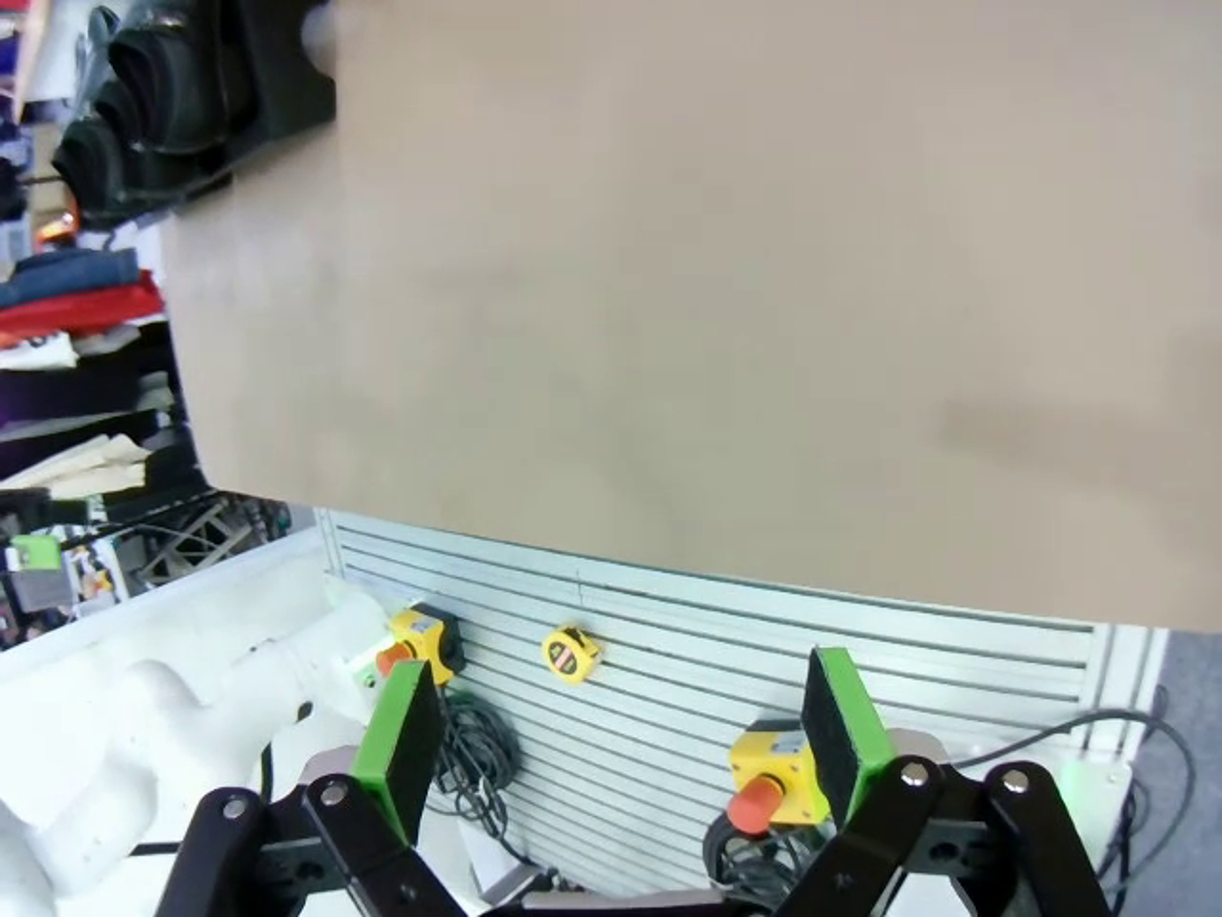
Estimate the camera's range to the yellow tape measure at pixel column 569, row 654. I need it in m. 0.709 m or so.
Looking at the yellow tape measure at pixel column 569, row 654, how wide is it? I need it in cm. 5.4 cm
